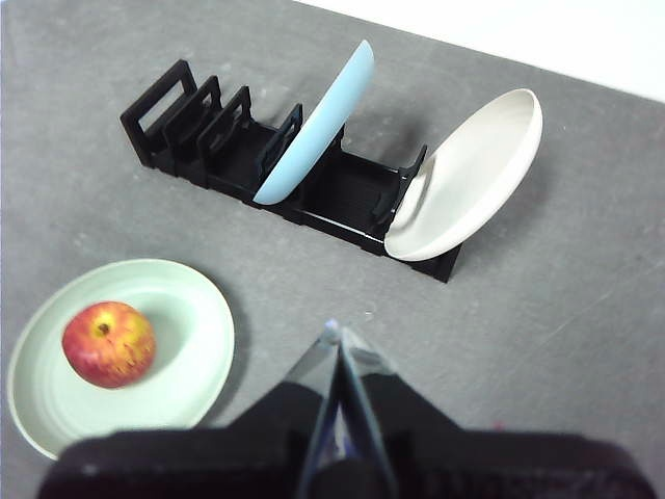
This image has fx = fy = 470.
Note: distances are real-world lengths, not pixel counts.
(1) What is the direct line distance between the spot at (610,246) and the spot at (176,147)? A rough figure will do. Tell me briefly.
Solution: Roughly 51 cm in a straight line.
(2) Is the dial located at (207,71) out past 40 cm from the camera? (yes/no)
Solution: I don't see a dial.
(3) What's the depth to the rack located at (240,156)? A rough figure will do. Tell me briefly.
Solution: 60 cm.
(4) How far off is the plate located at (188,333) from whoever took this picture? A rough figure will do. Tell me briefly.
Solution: 46 cm or so.
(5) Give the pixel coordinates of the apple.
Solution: (109,344)
